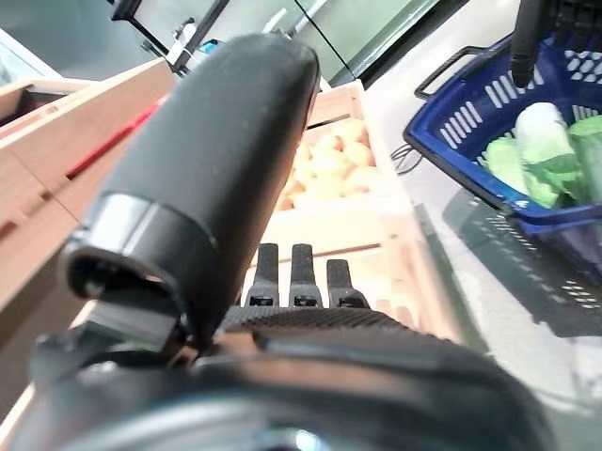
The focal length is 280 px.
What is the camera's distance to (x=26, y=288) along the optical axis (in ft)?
0.90

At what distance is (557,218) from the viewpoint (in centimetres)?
30.9

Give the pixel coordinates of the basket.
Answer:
[470, 123]
